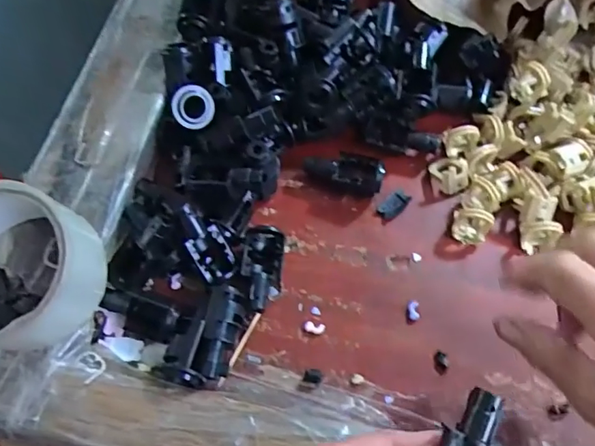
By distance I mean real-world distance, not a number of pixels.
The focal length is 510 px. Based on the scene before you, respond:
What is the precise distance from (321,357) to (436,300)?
0.08 meters

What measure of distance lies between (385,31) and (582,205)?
0.18 m

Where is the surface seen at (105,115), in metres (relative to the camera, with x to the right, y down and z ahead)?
(-0.133, -0.074, 0.351)

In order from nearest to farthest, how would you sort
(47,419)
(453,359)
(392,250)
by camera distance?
(47,419), (453,359), (392,250)

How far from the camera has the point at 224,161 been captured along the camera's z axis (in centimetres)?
33.7

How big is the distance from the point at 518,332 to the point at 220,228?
0.18m

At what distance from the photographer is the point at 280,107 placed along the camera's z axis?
13.72 inches

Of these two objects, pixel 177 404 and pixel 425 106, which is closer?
pixel 177 404

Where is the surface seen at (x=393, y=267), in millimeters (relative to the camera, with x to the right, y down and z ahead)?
(62, 29, 338)

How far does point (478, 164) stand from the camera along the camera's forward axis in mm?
365

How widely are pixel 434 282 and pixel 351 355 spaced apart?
73mm

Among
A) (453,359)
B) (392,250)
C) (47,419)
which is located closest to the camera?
(47,419)

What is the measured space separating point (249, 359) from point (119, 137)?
0.17 metres

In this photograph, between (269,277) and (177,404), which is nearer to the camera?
(177,404)

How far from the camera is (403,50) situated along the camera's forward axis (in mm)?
391

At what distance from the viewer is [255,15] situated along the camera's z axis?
1.312 feet

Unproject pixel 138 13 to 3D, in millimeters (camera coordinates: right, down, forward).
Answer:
(-123, -161, 392)

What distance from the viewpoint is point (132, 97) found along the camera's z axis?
35.6cm

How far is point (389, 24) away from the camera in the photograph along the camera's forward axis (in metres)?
0.38

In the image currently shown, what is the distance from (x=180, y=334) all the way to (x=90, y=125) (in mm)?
162

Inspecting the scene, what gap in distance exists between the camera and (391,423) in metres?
0.29

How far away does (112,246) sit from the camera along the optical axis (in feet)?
1.04
